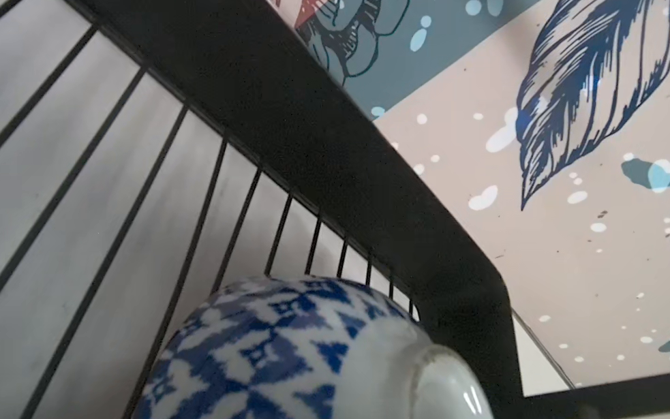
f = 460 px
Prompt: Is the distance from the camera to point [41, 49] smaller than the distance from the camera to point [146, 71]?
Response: Yes.

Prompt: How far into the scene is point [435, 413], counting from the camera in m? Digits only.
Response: 0.115

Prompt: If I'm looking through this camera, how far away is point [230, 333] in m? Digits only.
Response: 0.120

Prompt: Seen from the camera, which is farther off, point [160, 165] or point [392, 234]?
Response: point [392, 234]

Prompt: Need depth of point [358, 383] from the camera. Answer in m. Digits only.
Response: 0.110

